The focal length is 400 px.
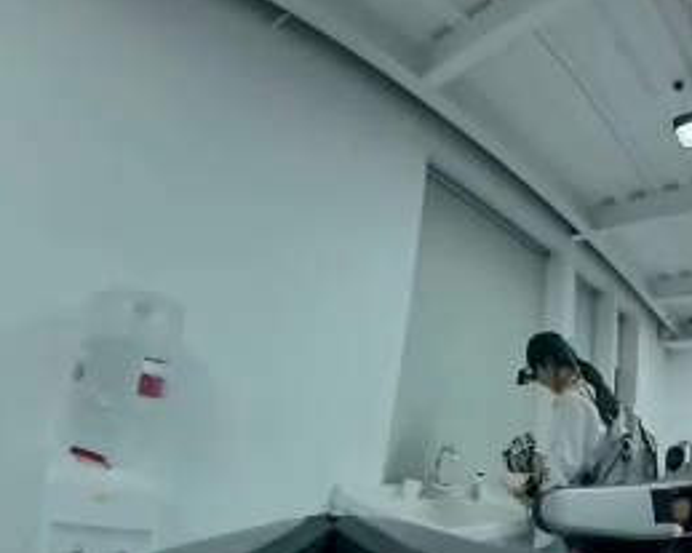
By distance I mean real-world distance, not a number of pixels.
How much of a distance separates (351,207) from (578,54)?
1.46 metres

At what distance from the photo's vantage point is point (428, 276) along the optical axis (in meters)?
2.27

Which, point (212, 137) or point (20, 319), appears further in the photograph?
point (212, 137)

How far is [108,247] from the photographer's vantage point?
3.879ft

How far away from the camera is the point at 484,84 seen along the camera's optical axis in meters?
2.19

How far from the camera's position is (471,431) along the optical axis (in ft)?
7.45

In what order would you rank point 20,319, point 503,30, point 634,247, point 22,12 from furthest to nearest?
point 634,247 > point 503,30 > point 22,12 > point 20,319

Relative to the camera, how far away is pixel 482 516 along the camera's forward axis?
1.52 m

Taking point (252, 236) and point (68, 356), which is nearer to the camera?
point (68, 356)

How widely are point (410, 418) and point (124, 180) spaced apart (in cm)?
168.0

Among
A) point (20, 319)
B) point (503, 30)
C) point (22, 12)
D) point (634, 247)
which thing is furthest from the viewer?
point (634, 247)

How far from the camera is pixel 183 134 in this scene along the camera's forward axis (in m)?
1.40

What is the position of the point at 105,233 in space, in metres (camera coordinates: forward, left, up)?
(1.183, 0.770, 0.152)

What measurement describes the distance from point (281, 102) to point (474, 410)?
1995mm

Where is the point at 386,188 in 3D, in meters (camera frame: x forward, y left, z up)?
(1.971, -0.196, 0.435)

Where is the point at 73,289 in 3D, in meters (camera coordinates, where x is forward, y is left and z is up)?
(1.096, 0.838, -0.025)

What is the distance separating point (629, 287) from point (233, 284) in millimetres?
4384

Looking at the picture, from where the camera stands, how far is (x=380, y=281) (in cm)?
183.4

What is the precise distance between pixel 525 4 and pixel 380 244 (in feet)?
4.11

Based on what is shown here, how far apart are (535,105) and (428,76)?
0.78 meters

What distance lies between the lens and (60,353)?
3.394 feet

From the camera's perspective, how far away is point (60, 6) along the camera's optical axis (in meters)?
1.19

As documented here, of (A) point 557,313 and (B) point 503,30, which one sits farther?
(A) point 557,313
